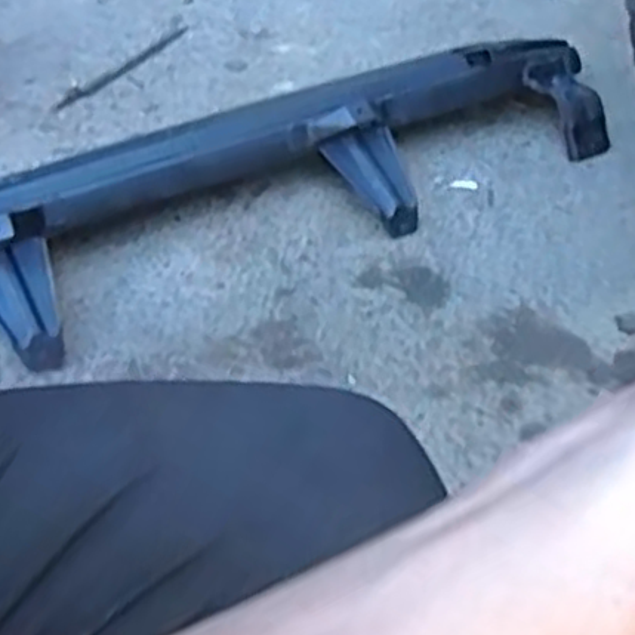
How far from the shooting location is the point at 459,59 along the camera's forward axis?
1.17 meters

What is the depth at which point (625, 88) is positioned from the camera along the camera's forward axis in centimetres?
127.8

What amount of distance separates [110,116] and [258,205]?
0.29 m

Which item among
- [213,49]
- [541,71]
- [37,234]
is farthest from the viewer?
[213,49]

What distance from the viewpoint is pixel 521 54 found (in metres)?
1.18

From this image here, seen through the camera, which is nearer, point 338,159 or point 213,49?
point 338,159

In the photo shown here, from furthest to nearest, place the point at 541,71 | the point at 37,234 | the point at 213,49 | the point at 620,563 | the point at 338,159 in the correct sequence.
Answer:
the point at 213,49, the point at 541,71, the point at 338,159, the point at 37,234, the point at 620,563

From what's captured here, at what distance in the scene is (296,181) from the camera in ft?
3.69

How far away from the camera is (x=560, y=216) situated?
3.596ft

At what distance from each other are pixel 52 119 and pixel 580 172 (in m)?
0.67

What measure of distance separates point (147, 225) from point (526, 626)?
0.93m

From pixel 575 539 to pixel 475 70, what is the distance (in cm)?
103.6

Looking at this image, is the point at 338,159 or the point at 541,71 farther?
the point at 541,71

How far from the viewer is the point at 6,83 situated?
1.29 metres

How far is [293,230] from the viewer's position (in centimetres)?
106.5

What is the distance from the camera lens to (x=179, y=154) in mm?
1021

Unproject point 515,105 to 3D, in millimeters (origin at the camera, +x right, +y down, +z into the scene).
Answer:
(253, -273, 1237)

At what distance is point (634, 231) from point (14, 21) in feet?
3.08

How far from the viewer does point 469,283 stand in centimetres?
101.2

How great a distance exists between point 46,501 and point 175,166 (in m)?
0.66

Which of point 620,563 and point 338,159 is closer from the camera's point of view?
point 620,563

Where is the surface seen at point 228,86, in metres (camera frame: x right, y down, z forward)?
(-0.120, -0.315, 1.290)

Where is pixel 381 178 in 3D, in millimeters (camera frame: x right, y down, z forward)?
(69, -154, 1061)
